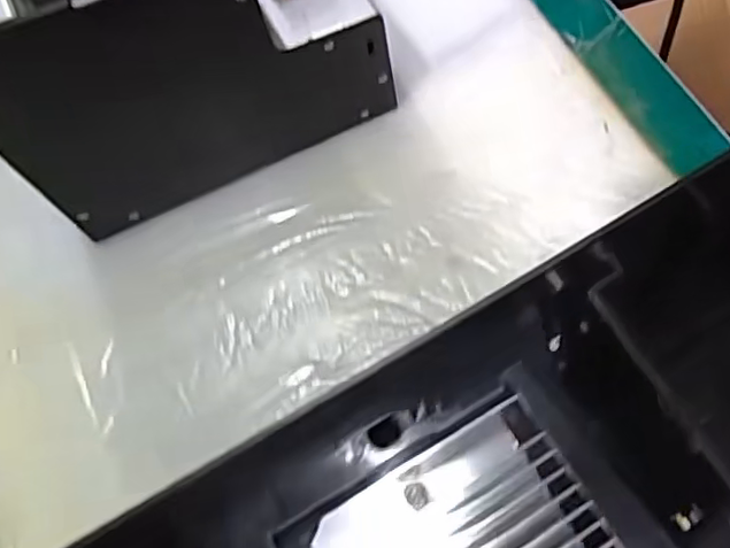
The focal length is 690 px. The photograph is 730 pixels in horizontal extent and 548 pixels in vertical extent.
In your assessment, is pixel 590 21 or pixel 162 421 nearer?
pixel 162 421

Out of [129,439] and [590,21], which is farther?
[590,21]

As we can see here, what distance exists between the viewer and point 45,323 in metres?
0.385

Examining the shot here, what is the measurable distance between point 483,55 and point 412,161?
89mm

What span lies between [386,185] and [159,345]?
0.466 feet

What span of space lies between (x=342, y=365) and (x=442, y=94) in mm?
176

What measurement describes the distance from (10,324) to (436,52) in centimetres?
27.4

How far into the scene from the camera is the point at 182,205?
401 mm

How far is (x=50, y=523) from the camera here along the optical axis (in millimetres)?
342

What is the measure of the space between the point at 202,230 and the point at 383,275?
0.335ft

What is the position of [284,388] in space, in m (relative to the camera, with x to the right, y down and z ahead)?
(-0.036, 0.056, 0.351)

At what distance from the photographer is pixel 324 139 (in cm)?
40.7

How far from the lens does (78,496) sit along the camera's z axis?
34.5cm

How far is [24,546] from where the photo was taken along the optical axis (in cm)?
34.0

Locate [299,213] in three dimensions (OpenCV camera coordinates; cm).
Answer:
(-3.3, -3.3, 38.9)

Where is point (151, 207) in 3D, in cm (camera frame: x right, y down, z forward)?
(-10.9, -3.6, 39.7)

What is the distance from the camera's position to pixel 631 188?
0.361 metres

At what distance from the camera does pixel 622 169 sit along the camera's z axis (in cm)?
36.8

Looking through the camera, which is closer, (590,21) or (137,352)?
(137,352)

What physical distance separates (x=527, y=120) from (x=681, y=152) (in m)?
0.092

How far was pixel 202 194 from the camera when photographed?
0.402 metres
